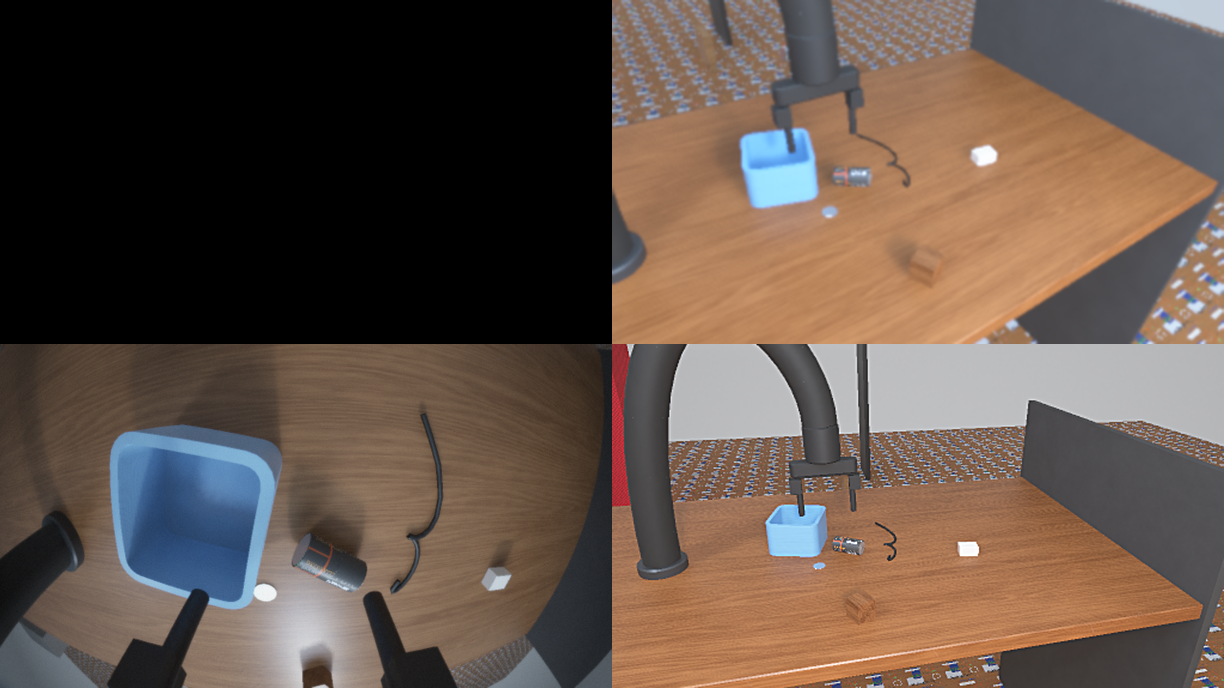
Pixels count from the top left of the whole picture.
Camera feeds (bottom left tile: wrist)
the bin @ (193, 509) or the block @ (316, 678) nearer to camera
the bin
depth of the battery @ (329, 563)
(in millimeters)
187 millimeters
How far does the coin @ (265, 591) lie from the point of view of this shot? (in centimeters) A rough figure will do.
23 centimeters
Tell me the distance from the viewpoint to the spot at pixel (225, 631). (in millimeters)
264 millimeters
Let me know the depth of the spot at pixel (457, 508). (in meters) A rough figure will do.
0.21 meters
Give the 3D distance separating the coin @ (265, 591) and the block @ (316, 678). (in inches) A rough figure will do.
7 inches
